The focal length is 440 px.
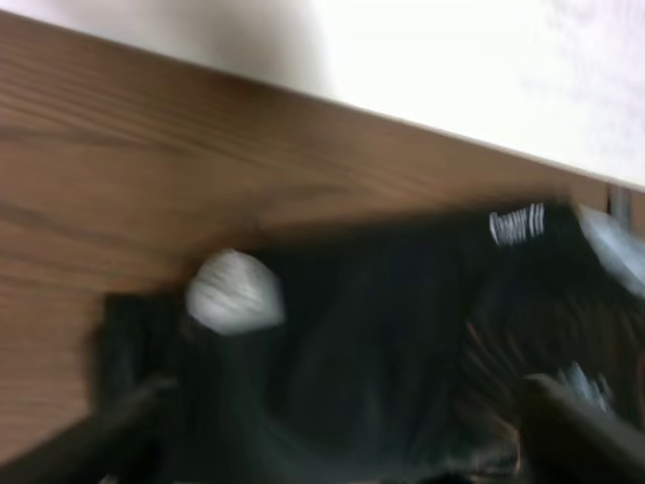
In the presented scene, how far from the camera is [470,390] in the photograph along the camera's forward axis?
0.315m

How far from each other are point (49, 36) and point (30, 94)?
0.138 feet

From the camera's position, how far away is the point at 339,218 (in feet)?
1.038

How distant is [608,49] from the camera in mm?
251

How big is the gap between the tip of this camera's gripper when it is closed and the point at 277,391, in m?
0.195

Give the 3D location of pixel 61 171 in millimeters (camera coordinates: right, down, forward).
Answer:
(-156, -42, 271)

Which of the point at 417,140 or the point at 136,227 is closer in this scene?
the point at 136,227

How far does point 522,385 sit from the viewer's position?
32.9cm

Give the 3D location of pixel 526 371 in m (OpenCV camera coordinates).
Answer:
(0.161, 0.102, 0.333)

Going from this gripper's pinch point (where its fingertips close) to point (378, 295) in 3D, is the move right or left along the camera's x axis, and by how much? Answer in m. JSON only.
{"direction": "right", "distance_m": 0.035}

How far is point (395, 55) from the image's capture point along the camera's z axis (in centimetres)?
28.0

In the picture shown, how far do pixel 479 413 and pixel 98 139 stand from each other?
31.9cm

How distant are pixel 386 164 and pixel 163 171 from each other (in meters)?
0.161

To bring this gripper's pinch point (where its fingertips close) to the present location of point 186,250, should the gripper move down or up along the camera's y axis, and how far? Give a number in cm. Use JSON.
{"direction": "up", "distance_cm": 2.8}

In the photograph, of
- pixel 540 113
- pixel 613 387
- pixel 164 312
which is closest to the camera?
pixel 164 312

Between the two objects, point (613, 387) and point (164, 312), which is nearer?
point (164, 312)

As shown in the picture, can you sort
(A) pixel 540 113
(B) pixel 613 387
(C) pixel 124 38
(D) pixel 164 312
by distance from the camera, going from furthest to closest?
(B) pixel 613 387, (A) pixel 540 113, (C) pixel 124 38, (D) pixel 164 312

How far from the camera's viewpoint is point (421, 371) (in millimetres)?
308

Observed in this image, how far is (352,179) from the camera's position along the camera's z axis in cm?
32.7

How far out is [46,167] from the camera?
27.0 centimetres

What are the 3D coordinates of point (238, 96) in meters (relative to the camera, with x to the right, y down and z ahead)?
(-0.059, -0.104, 0.315)

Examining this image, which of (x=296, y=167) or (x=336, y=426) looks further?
(x=296, y=167)

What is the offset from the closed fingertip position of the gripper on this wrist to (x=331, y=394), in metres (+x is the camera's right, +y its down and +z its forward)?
(0.000, 0.066, 0.191)

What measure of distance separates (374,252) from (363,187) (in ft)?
0.163

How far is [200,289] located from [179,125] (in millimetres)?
111

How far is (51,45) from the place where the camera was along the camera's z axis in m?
0.286

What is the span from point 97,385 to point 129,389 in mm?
17
